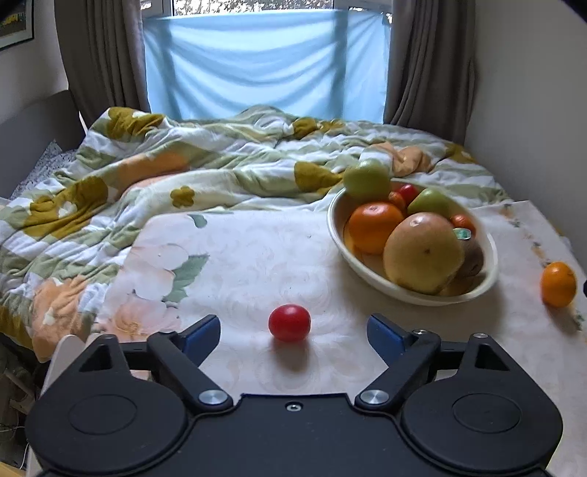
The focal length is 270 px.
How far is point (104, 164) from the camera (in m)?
0.746
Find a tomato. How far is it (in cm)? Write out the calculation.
Location: (289, 323)
Endpoints: (268, 323), (310, 323)
Size in the image = 310 − 268 = 42 px
Real size ≈ 3.2 cm
Depth = focal length × real size ÷ size in the image = 270 × 3.2 ÷ 42 = 20.6 cm
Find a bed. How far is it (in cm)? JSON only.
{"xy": [256, 162], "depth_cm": 74.3}
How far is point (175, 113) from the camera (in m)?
1.255
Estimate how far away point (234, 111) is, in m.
1.281
